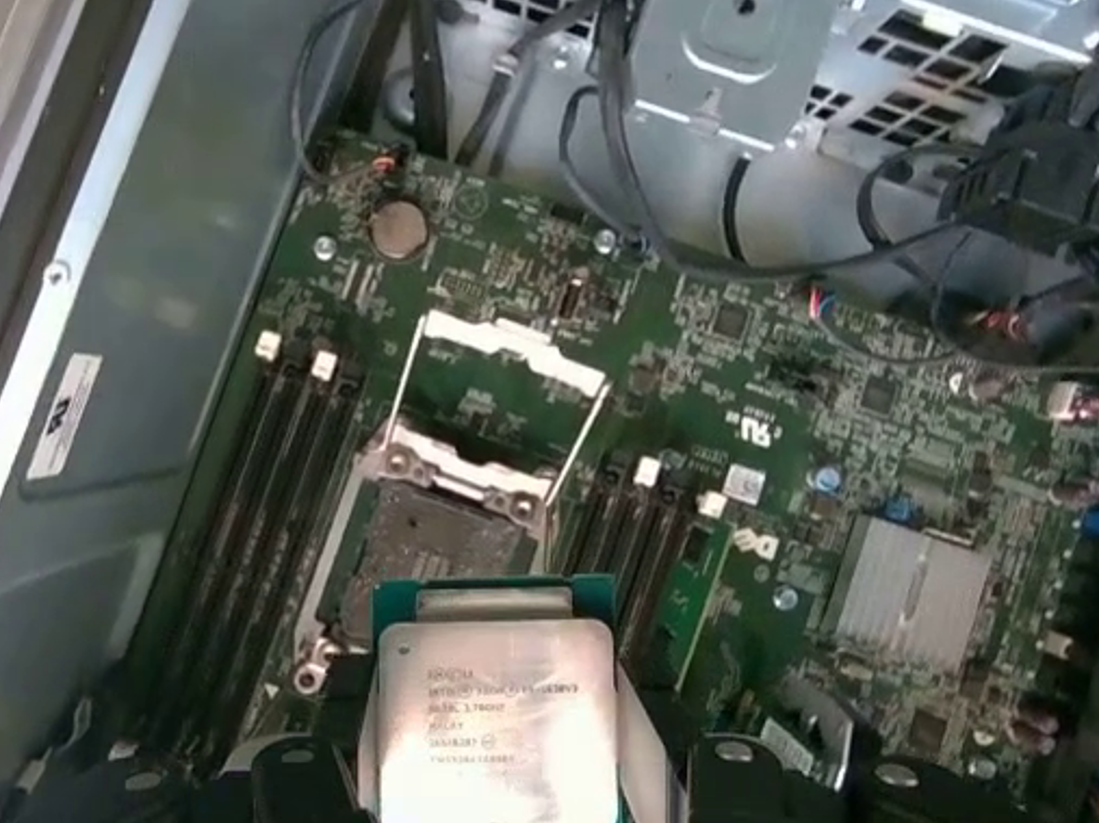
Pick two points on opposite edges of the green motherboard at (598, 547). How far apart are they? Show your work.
Actual size ~ 30.0 cm
Opposite edges: (214, 424), (1029, 686)
Size in the image = sqrt((1029 - 214)**2 + (686 - 424)**2) = 856 px
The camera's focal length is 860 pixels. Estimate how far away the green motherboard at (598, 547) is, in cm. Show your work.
Depth = focal length * actual size / size in the image = 860 * 30.0 / 856 = 30.1 cm
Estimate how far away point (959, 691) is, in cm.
29.5
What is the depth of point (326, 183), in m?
0.298
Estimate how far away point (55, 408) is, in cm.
19.2
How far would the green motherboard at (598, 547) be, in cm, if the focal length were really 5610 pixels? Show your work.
Depth = focal length * actual size / size in the image = 5610 * 30.0 / 856 = 196.6 cm
